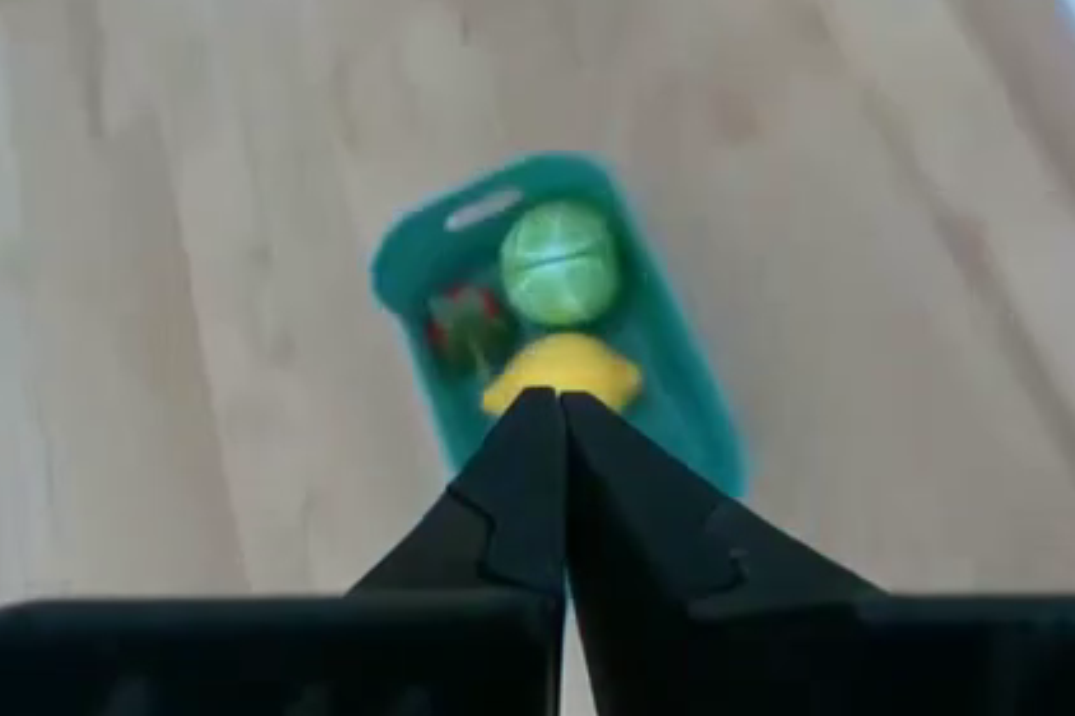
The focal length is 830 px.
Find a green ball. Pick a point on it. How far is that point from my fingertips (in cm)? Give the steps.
Where the fingertips would meet: pixel (567, 435), depth ≈ 11.0 cm
Green ball: pixel (561, 253), depth ≈ 32.3 cm
Ahead = object depth − fingertip depth = 32.3 − 11.0 = 21.3 cm
Right of the fingertips ≈ 1.8 cm
Down from the fingertips ≈ -3.4 cm
Straight-line distance = √(ahead² + right² + down²) = √(21.3² + 1.8² + (-3.4)²) = 21.6 cm
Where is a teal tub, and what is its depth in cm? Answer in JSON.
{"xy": [441, 243], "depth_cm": 34.0}
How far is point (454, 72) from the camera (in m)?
0.410
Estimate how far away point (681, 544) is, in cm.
6.6
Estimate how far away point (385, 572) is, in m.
0.062
